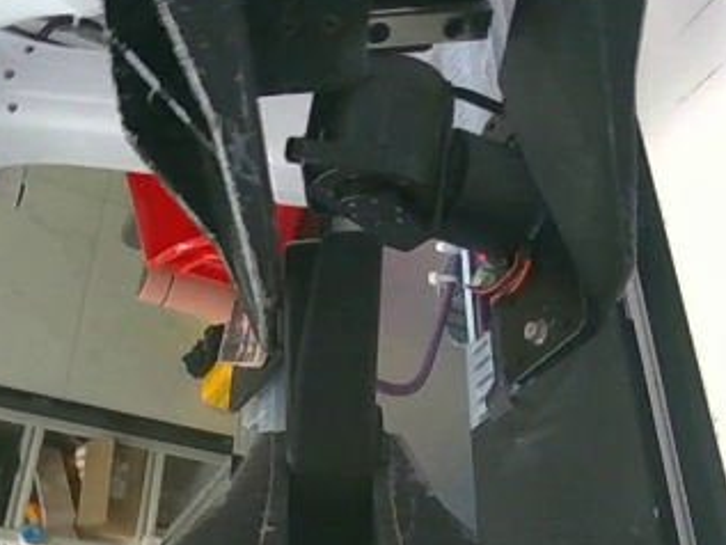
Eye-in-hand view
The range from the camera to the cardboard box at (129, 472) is 2738 millimeters.
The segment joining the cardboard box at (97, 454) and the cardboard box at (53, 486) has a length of 155 millimeters.
